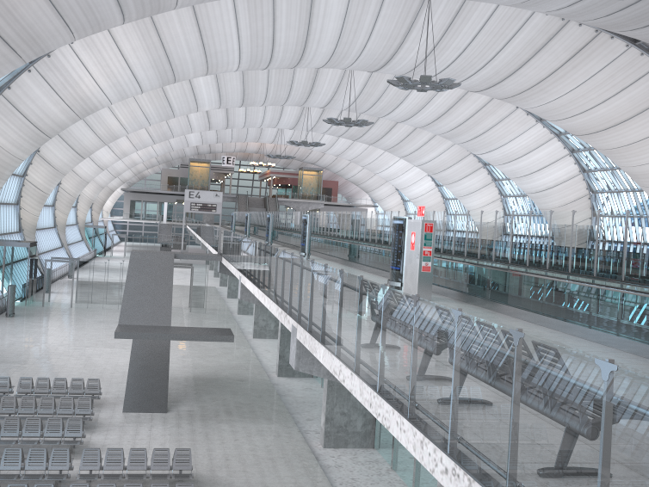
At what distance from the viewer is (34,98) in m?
41.6

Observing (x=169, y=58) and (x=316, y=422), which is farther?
(x=169, y=58)

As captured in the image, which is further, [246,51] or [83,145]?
[83,145]

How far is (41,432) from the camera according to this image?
21.0 meters

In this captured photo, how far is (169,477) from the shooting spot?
60.2 ft

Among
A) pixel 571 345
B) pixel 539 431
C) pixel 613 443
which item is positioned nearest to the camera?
pixel 613 443

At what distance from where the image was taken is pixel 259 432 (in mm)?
23683

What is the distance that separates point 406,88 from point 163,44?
1368cm

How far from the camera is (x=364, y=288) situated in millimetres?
8194

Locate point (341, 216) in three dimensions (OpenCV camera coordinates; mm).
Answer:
(835, -1352, 37936)

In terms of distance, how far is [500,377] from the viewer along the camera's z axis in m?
4.79

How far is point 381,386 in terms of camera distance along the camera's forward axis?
7349mm

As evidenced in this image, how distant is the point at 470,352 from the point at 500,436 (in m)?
0.70

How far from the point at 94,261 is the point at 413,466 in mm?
37451

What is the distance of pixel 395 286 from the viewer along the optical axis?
1895cm

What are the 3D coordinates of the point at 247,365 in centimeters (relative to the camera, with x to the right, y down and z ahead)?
(-343, 542, 3415)

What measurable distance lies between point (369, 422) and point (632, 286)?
37.3 ft

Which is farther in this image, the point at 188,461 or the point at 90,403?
the point at 90,403

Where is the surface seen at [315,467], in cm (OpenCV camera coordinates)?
(-24, 602, 2067)

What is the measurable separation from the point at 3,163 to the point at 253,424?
27372 mm

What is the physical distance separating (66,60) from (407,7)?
1883 centimetres

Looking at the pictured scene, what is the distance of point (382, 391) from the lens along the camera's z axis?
731 centimetres

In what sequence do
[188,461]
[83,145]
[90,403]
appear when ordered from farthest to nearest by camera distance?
[83,145]
[90,403]
[188,461]
